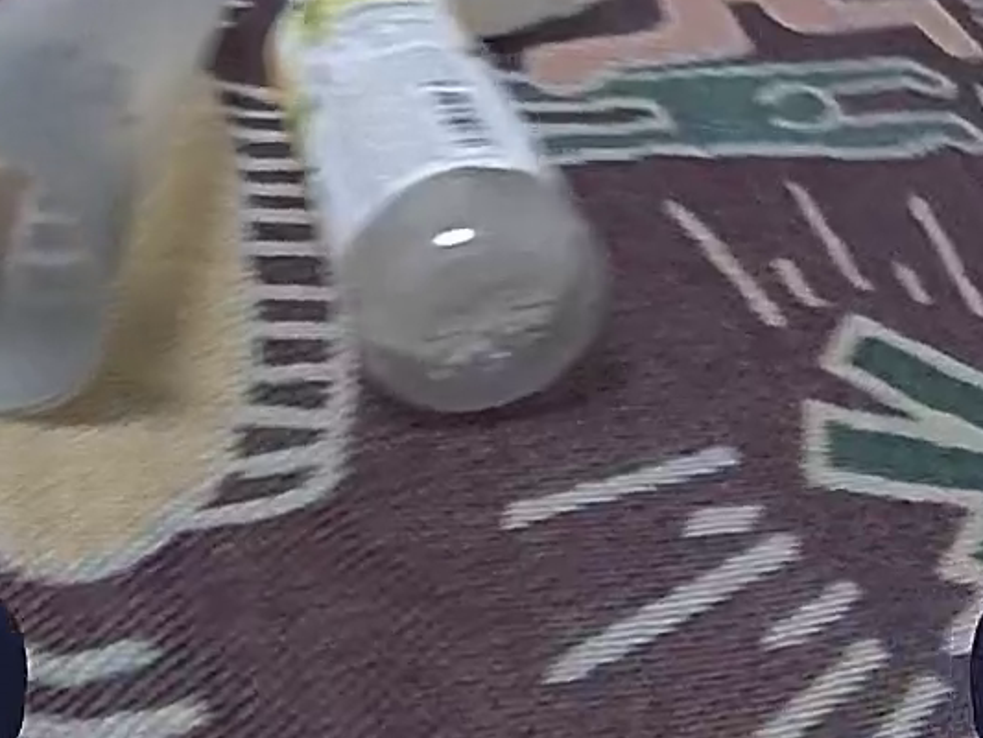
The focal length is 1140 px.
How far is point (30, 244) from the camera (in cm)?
23.4
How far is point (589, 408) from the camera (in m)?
0.296
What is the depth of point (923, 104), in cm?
44.8
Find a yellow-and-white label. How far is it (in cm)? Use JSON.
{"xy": [428, 181], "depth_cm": 26.3}
